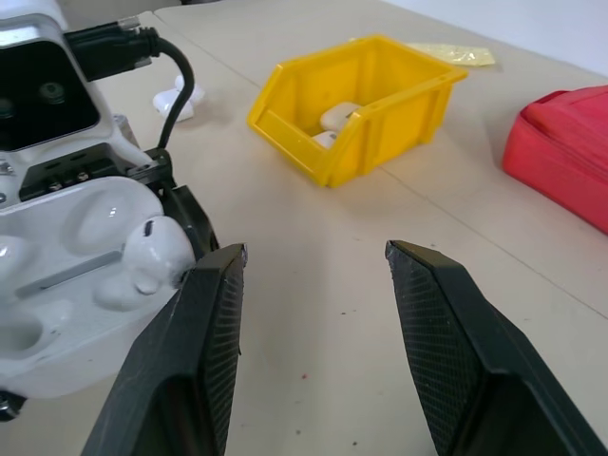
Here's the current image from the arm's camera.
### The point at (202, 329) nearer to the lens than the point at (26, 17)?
yes

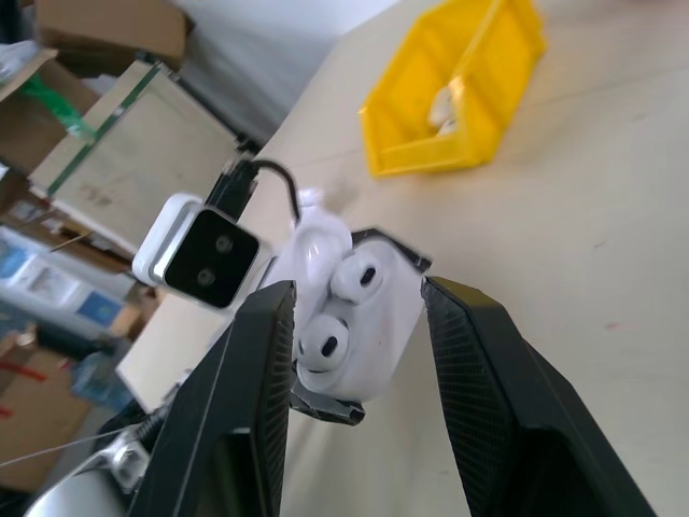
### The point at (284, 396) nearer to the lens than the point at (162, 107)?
yes

